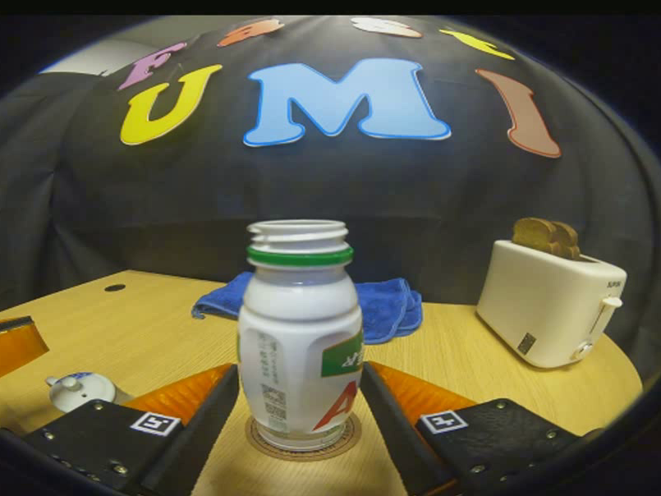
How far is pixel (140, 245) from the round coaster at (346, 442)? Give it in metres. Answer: 0.673 metres.
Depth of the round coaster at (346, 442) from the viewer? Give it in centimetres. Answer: 13.6 centimetres.
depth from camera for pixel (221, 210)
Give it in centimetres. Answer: 50.1 centimetres.
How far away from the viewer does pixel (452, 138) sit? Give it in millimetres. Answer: 389 millimetres.
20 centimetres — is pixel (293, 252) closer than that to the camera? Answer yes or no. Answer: Yes.
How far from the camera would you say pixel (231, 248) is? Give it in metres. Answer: 0.513 metres.
